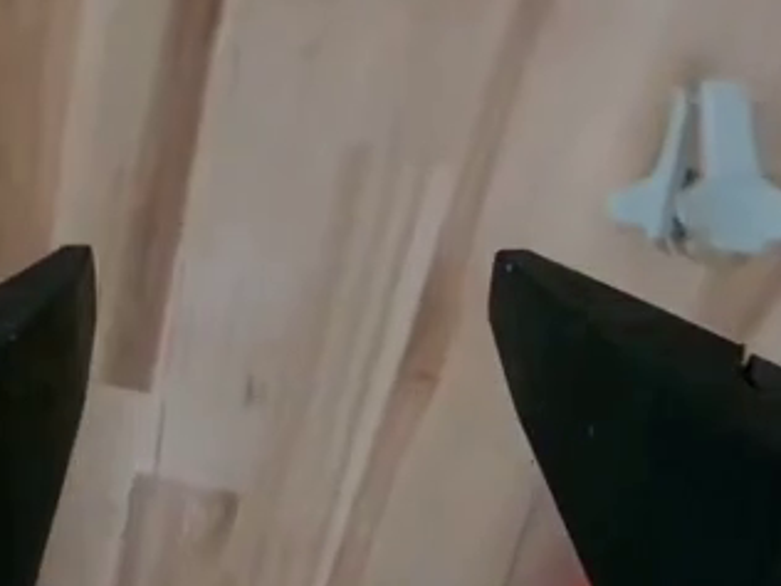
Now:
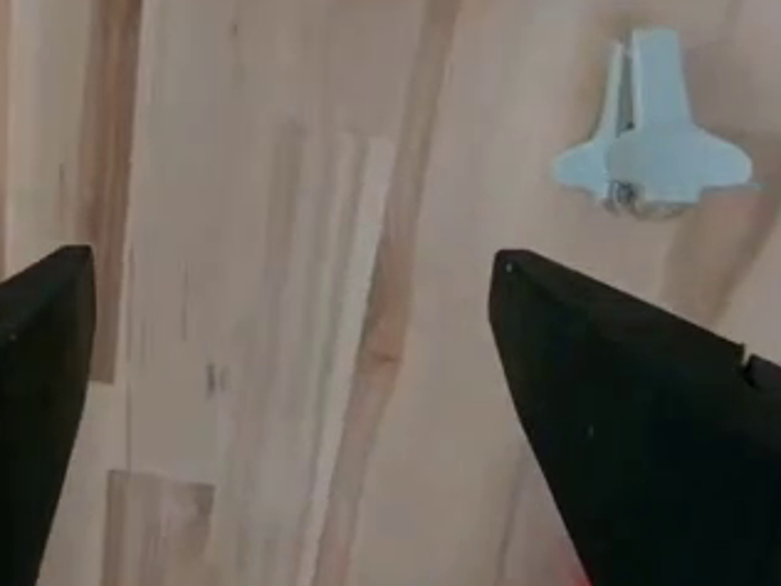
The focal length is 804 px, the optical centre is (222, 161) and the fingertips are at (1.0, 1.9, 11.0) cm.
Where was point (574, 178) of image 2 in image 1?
[628, 215]
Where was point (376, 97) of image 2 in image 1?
[443, 128]
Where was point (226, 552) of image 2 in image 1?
[243, 557]
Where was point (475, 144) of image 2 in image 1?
[536, 177]
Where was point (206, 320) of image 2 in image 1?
[250, 332]
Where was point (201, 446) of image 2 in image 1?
[231, 455]
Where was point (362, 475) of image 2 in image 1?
[388, 487]
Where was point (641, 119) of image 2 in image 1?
[711, 169]
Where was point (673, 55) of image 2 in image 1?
[743, 109]
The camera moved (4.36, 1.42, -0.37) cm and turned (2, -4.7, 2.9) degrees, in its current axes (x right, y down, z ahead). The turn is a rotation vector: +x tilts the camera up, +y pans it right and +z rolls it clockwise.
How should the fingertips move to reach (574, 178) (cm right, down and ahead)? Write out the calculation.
In image 1: (628, 215)
Lens distortion: small
Corrected for the turn = (628, 215) rotated by (-2, 4.7, -2.9) degrees = (719, 223)
Parallax in x = 719 − 574 = 145 px
Pixels from centre = 719 − 222 = 497 px
Depth = (focal length × move right − pixels from centre × move ahead) ÷ parallax = (804 × 4.36 − 497 × (-0.37)) ÷ 145 = (3505.44 − (-183.89)) ÷ 145 = 3689.33 ÷ 145 = 25.4 cm
Right of the camera = (x − centre x) × depth ÷ focal length = (574 − 222) × 25.4 ÷ 804 = 11.1 cm
Down from the camera = (y − centre y) × depth ÷ focal length = (178 − 161) × 25.4 ÷ 804 = 0.5 cm
From the fingertips = (right, down, depth) − fingertips = (11.1, 0.5, 25.4) − (1.0, 1.9, 11.0) = (10.1, -1.4, 14.4) cm
Between the fingers? no
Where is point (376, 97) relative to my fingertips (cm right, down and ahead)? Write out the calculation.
In image 1: (443, 128)
Lens distortion: small
Corrected for the turn = (443, 128) rotated by (-2, 4.7, -2.9) degrees = (514, 142)
Parallax in x = 514 − 376 = 138 px
Pixels from centre = 514 − 222 = 292 px
Depth = (focal length × move right − pixels from centre × move ahead) ÷ parallax = (804 × 4.36 − 292 × (-0.37)) ÷ 138 = (3505.44 − (-108.04)) ÷ 138 = 3613.48 ÷ 138 = 26.2 cm
Right of the camera = (x − centre x) × depth ÷ focal length = (376 − 222) × 26.2 ÷ 804 = 5.0 cm
Down from the camera = (y − centre y) × depth ÷ focal length = (97 − 161) × 26.2 ÷ 804 = -2.1 cm
From the fingertips = (right, down, depth) − fingertips = (5.0, -2.1, 26.2) − (1.0, 1.9, 11.0) = (4.0, -4.0, 15.2) cm
Between the fingers? no
